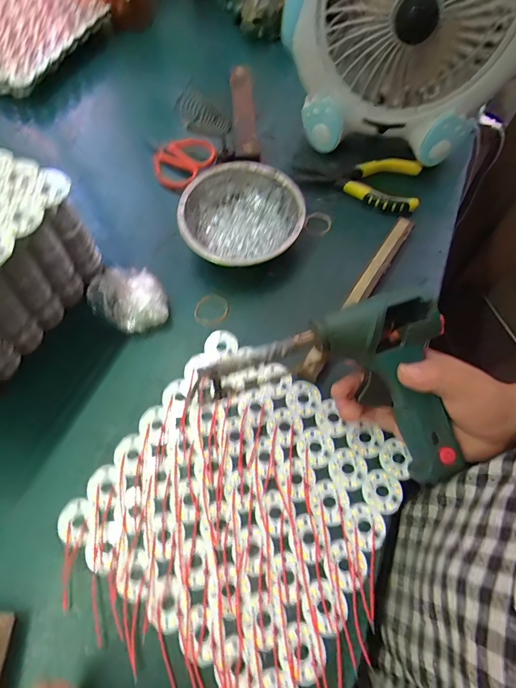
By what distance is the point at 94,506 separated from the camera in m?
0.293

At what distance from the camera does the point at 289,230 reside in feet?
1.275

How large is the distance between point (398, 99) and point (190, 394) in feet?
1.464

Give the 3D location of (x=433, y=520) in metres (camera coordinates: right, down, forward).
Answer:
(0.134, 0.134, 0.281)

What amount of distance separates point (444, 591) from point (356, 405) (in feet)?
0.411

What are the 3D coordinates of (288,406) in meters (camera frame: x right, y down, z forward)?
(0.027, 0.055, 0.330)

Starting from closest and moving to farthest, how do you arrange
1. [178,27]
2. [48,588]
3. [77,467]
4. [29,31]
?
[48,588], [77,467], [29,31], [178,27]

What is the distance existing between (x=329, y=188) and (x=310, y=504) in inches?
13.66

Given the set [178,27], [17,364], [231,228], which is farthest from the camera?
[178,27]

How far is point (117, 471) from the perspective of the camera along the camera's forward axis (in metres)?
0.304

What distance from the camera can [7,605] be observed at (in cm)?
26.6

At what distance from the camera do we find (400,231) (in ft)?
1.291

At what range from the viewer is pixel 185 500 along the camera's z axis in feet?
0.967

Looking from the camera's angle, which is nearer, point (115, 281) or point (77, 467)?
point (77, 467)

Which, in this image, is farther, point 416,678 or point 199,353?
point 199,353

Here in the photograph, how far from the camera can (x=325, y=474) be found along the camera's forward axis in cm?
30.4

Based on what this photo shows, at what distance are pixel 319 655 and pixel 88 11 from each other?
0.809 metres

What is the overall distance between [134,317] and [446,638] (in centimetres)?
32.6

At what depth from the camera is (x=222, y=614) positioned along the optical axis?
262mm

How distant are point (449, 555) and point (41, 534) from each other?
11.73 inches

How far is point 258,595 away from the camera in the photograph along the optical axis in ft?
0.874

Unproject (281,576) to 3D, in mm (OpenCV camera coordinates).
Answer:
(17, 171, 272)

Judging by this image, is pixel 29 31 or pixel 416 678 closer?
pixel 416 678
